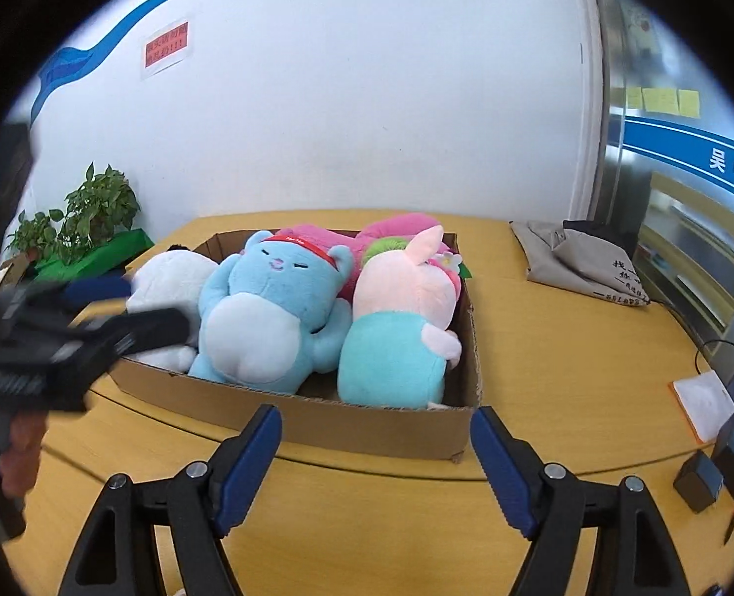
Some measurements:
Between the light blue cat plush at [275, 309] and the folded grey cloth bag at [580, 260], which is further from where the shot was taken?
The folded grey cloth bag.
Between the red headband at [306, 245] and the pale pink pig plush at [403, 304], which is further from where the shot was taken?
The red headband.
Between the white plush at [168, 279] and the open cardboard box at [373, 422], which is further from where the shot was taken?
The white plush.
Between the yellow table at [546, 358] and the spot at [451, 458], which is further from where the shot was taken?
The yellow table at [546, 358].
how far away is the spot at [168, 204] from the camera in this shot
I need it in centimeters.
About 97.9 centimeters.
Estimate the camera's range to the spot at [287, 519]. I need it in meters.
About 0.197 meters.
